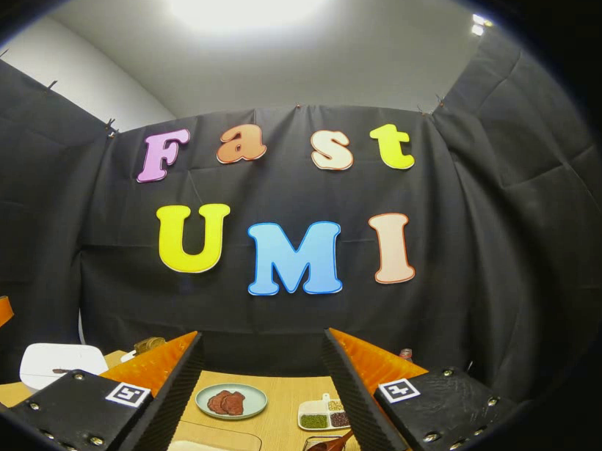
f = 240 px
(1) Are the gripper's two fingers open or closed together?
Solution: Open, with a gap between
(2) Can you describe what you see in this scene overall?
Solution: A gripper with two black and orange fingers reaches over a light wooden table holding a plate of brownish-red food, a divided tray and a few other items. Behind the table hangs a black cloth backdrop decorated with large colourful letters. A pale ceiling with bright lights is visible above.
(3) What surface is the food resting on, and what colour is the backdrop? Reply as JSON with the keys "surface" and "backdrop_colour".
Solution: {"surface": "light wooden table", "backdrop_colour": "black"}
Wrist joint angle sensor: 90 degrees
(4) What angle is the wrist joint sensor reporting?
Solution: The wrist joint sensor reports an angle of 90 degrees.
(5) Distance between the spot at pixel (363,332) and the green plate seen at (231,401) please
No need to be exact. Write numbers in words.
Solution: five hundred thirty-seven millimetres
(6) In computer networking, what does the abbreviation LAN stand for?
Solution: Local area network
